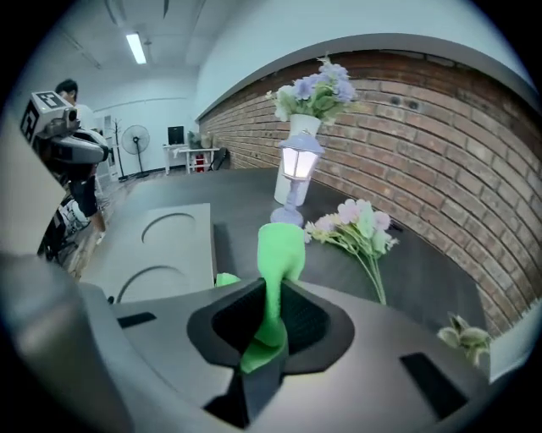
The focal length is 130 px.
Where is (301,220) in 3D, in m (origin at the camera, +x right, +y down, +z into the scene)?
(0.058, 0.007, 0.267)

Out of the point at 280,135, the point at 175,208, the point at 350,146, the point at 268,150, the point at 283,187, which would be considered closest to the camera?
the point at 175,208

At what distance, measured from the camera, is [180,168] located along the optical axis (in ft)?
10.609

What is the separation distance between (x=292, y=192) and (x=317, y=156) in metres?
0.085

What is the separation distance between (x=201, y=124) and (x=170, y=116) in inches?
39.76

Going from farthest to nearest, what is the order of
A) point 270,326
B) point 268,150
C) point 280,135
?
1. point 268,150
2. point 280,135
3. point 270,326

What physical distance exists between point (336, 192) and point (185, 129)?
4.367 meters

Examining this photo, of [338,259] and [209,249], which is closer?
[209,249]

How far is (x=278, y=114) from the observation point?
0.276 metres

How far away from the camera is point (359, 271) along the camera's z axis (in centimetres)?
18.5

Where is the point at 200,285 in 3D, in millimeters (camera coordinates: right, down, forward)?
(-65, 61, 97)

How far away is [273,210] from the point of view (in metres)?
0.327

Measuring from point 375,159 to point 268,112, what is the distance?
79.6 cm

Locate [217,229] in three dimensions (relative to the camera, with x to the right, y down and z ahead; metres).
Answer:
(-0.110, 0.025, 0.236)

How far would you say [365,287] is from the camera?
159mm

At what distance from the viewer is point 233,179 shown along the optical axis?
0.502m

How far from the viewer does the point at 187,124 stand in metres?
2.782

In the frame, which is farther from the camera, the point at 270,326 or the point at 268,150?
the point at 268,150

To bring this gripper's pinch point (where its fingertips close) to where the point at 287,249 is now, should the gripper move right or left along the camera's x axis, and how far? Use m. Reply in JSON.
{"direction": "right", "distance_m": 0.020}

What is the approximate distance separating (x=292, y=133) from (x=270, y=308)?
349 mm

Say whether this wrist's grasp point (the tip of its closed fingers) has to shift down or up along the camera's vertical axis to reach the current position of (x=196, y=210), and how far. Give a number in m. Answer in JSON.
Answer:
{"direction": "up", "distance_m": 0.065}

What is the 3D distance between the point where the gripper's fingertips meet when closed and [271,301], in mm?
23

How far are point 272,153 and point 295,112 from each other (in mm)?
663

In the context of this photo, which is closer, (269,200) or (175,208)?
(175,208)

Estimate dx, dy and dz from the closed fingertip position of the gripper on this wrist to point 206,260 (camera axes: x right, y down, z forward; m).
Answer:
(-0.063, -0.008, 0.013)

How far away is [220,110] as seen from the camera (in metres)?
1.480

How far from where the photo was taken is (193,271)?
0.351ft
